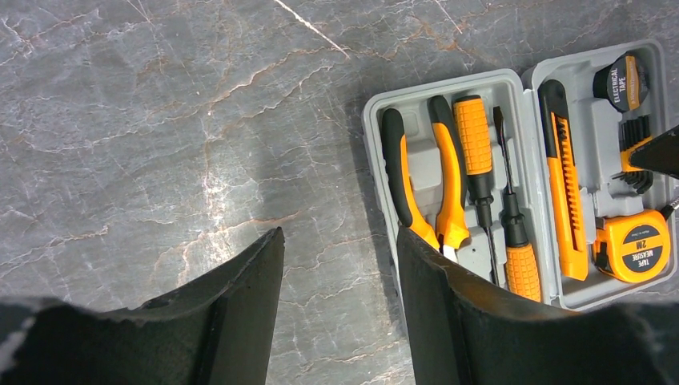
What is the forward (approach-axis) distance from the jaw tips to the reel at (636, 248)? Report lengths in centimetres. A rough figure will do. Format: JSON
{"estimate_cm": 6}
From the tips of the fingers, how far forward along the approach axis is the knife at (564, 200)? Report lengths in centimetres. A rough figure will do. Format: JSON
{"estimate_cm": 8}
How far left/right must the TCP travel to sit in line with the knife at (564, 200)? Report lengths in centimetres. A rough figure will do. Format: JSON Use signs: + is right.
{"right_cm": 17}
